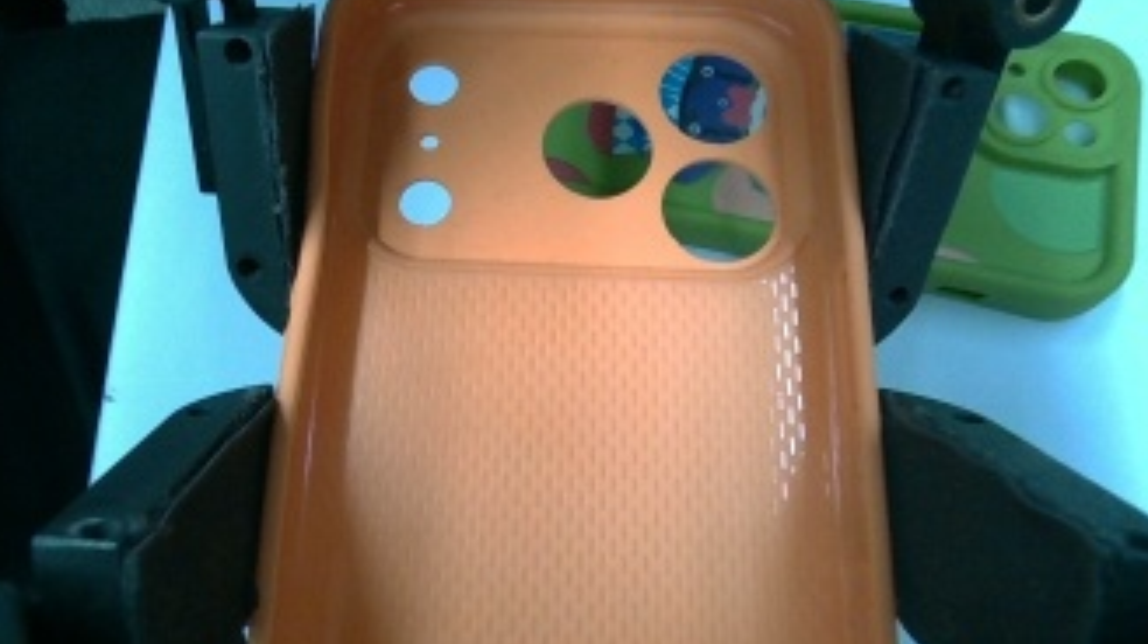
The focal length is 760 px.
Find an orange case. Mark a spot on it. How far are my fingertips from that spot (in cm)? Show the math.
Where the fingertips would meet: pixel (552, 415), depth ≈ 11.2 cm
Orange case: pixel (579, 607), depth ≈ 8.6 cm
Ahead = object depth − fingertip depth = 8.6 − 11.2 = -2.6 cm
Right of the fingertips ≈ 0.1 cm
Down from the fingertips ≈ 2.0 cm
Total distance = √(ahead² + right² + down²) = √((-2.6)² + 0.1² + 2.0²) = 3.3 cm
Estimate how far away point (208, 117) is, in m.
0.084
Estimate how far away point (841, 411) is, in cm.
8.7
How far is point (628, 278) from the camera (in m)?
0.095
